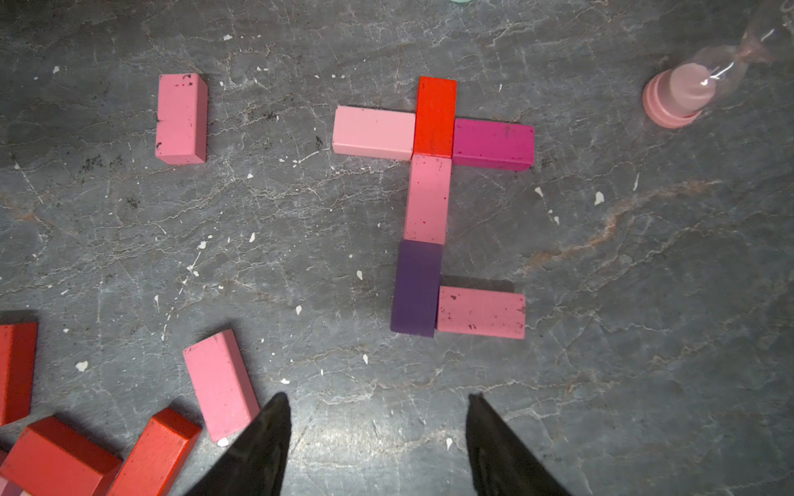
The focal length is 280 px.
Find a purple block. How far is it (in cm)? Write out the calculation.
Position in the image: (494, 145)
Endpoints: (453, 141), (533, 149)
Span in pixels = sqrt((533 - 453)^2 + (149 - 141)^2) = 80 px
Real span: about 6.0 cm
Distance from the camera = focal length * real span / span in pixels = 280 * 6.0 / 80 = 21.0 cm
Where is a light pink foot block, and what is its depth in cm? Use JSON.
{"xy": [216, 367], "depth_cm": 18.5}
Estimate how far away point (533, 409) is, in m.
0.199
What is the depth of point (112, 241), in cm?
20.9
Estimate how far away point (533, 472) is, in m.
0.062
